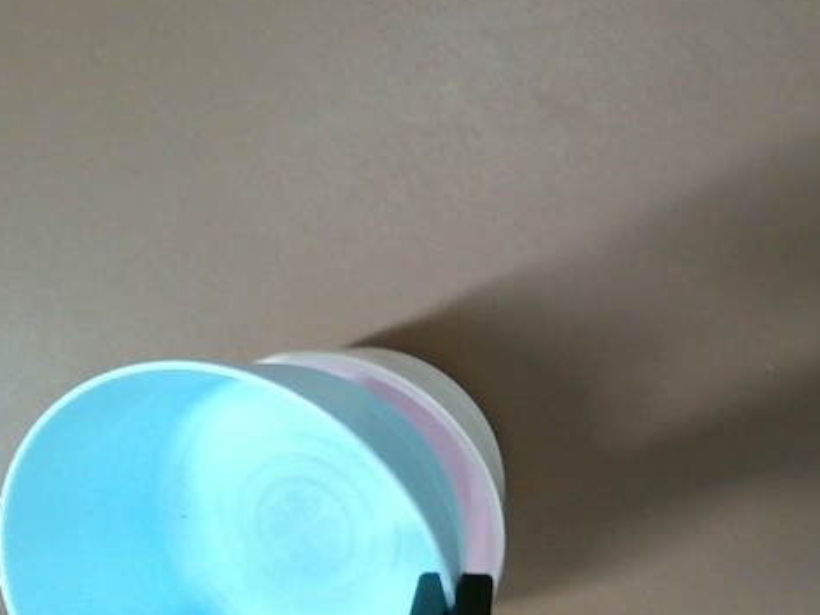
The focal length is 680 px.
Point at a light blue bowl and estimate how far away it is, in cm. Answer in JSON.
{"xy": [209, 519], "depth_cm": 20.0}
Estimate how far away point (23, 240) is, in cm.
28.4
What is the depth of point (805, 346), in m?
0.218
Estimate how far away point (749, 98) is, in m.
0.202
